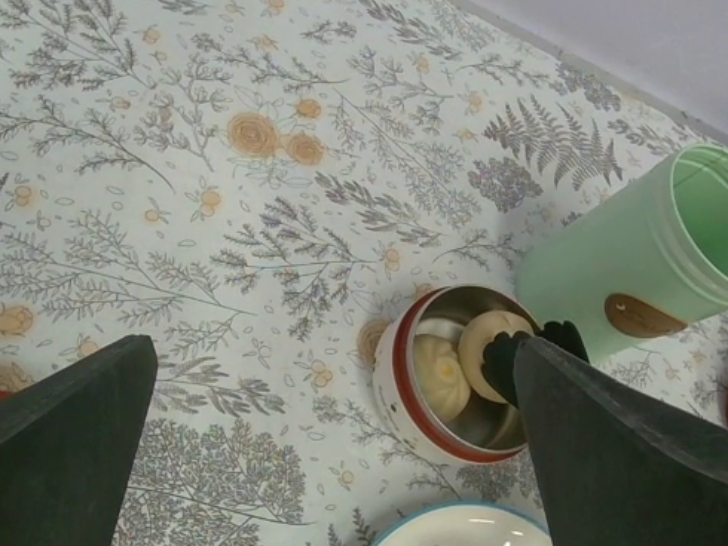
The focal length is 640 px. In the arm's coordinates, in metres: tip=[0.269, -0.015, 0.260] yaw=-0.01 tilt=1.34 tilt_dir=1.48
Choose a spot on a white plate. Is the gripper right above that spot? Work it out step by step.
White plate: at (483, 537)
Spot straight below the gripper: (183, 480)
Error right in the picture: about 0.190 m
Error up in the picture: about -0.027 m
Picture right, in the arm's axes = (cos(yaw), sin(yaw)) = (cos(-0.01), sin(-0.01)) = (1.000, -0.010)
Picture up, in the arm's axes = (-sin(yaw), cos(yaw)) = (0.010, 1.000)
Move = error right * picture right + error up * picture up = 0.190 * (1.000, -0.010) + (-0.027) * (0.010, 1.000) = (0.190, -0.029) m
Goal = tip + move = (0.269, -0.015) + (0.190, -0.029) = (0.459, -0.044) m
Distance to move = sqrt(0.190^2 + (-0.029)^2) = 0.192 m
Lined up (within 0.02 m)? 0.192 >= 0.02, so no
